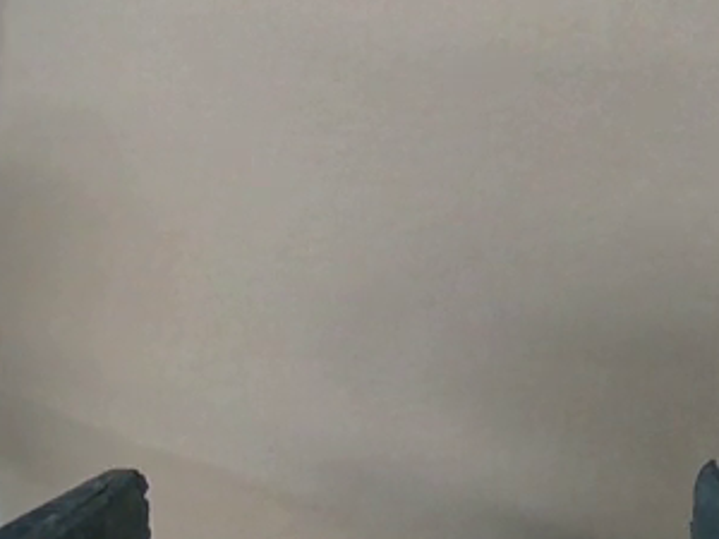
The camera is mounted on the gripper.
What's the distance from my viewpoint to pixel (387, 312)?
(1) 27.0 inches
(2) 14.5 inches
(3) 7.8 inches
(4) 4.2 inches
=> (3)
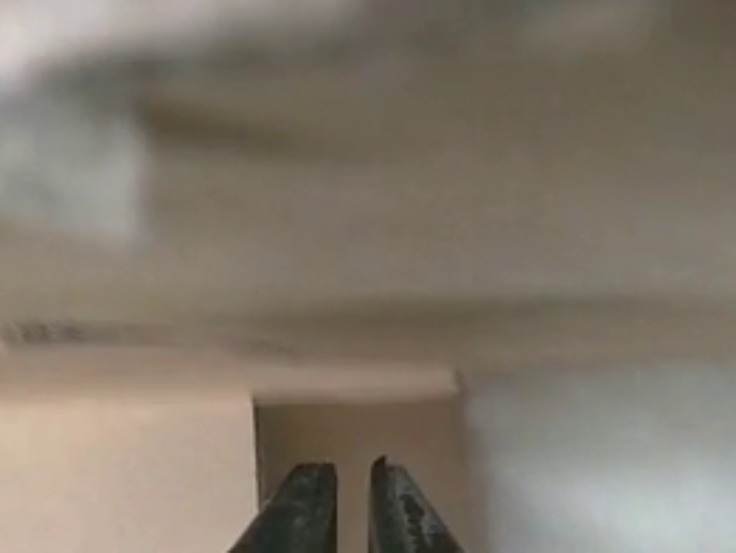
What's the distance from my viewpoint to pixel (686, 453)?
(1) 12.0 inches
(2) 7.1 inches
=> (2)
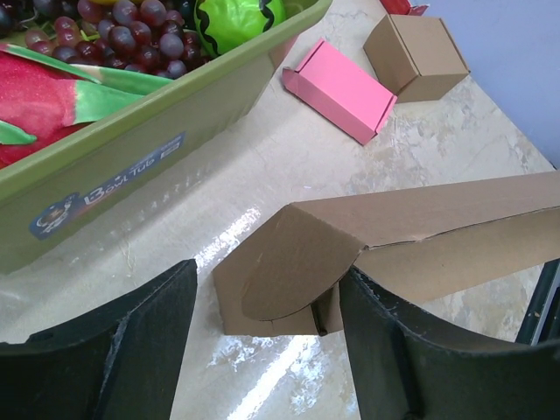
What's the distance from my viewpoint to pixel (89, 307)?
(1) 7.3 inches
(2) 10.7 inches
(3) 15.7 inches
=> (2)
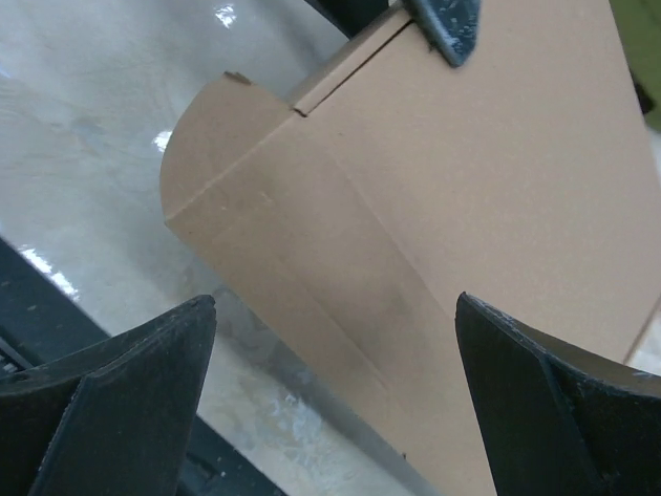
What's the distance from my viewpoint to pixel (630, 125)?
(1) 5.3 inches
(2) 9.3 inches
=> (2)
